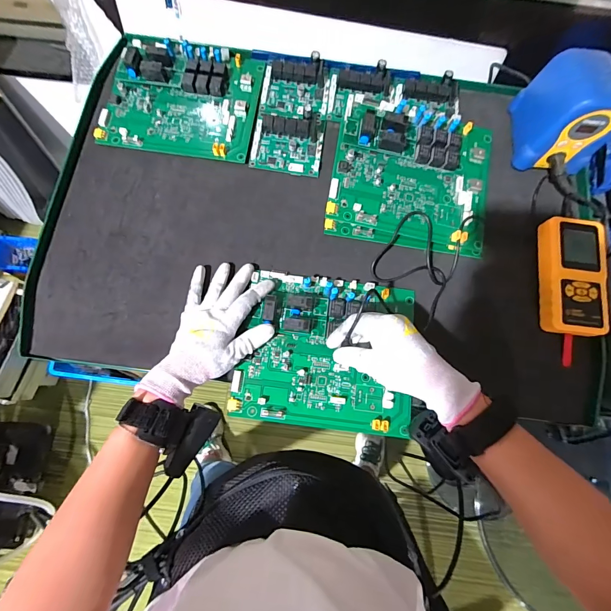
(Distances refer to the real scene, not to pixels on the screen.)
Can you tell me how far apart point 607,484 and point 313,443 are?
0.864 meters

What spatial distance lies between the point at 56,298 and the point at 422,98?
1.816 feet

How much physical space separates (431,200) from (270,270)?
0.726 ft

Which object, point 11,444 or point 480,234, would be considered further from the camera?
point 11,444

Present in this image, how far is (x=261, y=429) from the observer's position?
1.185 m

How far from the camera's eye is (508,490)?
10.78 inches

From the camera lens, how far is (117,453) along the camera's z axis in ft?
0.919

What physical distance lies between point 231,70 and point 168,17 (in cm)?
39.8

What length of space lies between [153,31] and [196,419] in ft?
2.718

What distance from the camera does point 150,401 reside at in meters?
0.307

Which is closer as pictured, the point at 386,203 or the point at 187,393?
the point at 187,393

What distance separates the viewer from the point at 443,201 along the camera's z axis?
1.404 ft

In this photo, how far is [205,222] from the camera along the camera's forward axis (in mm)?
438

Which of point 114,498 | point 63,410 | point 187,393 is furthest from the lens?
point 63,410

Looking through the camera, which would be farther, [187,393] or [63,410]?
[63,410]

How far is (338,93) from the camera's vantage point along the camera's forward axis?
478 mm

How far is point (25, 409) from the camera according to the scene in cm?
117.4

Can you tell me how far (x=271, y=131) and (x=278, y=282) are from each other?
0.215 metres

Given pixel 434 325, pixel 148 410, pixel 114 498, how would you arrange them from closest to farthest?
pixel 114 498
pixel 148 410
pixel 434 325

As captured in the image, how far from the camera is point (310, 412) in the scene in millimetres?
376

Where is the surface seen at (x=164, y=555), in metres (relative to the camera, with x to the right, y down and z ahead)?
(-0.147, 0.262, 0.351)

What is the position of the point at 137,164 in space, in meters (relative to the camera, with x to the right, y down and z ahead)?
(-0.224, -0.188, 0.447)

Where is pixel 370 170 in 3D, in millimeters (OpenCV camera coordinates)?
(82, -170, 421)
